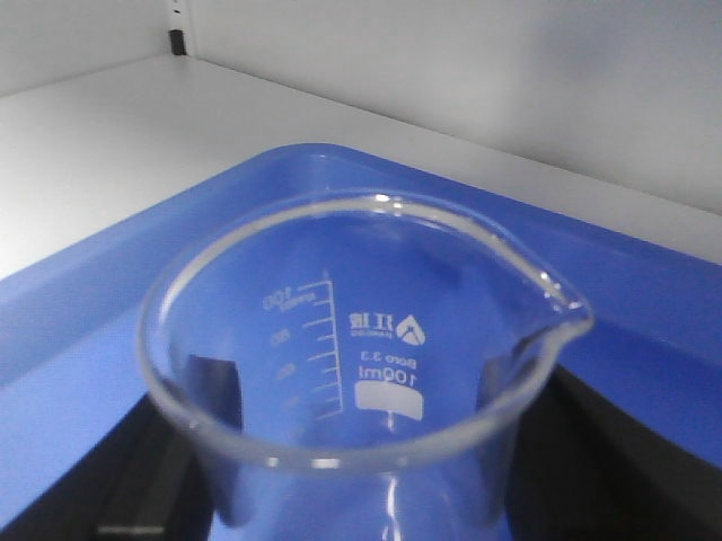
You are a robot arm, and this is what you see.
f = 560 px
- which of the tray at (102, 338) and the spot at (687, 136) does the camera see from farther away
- the spot at (687, 136)
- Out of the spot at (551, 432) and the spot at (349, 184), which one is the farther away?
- the spot at (349, 184)
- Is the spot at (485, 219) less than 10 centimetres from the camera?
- no
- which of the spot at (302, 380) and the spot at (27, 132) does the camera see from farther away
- the spot at (27, 132)
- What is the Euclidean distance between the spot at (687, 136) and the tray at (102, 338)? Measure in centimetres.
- approximately 33 centimetres
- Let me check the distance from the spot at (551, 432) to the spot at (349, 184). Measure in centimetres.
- approximately 22 centimetres
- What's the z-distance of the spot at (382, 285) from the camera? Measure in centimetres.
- approximately 12 centimetres
